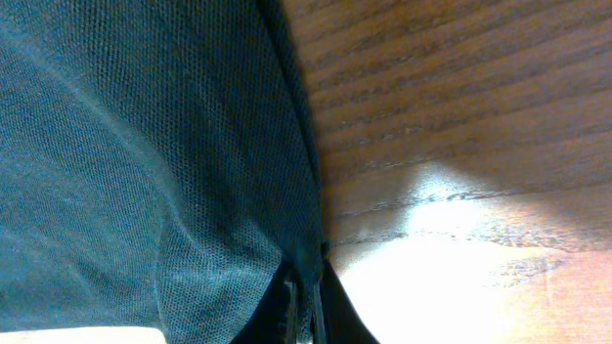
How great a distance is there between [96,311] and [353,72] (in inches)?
5.73

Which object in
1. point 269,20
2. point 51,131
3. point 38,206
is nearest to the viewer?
point 269,20

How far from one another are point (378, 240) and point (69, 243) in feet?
0.372

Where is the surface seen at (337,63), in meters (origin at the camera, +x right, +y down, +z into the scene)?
(0.007, -0.022, 0.065)

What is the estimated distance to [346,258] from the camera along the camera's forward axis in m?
0.091

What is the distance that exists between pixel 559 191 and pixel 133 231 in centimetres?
11.9

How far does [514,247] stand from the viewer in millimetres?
77

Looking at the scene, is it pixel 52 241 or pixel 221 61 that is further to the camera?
pixel 52 241

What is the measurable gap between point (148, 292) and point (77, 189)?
0.047 metres

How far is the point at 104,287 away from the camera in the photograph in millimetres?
126

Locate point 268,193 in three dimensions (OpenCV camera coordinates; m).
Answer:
(-0.010, 0.006, 0.084)

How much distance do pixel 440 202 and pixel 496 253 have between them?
0.020m

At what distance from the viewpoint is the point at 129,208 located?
10.0 cm

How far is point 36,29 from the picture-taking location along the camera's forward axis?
0.070 meters

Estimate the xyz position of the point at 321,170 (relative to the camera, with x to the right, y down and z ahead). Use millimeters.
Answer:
(4, 0, 78)

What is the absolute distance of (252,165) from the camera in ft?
0.265

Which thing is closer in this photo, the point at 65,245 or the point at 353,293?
the point at 353,293

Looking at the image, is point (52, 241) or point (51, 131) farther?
point (52, 241)

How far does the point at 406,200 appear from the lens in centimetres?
7.7

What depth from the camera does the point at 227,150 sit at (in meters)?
0.080

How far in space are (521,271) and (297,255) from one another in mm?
57

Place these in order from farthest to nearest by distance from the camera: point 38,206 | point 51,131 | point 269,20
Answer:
1. point 38,206
2. point 51,131
3. point 269,20

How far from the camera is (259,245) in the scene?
0.093 m
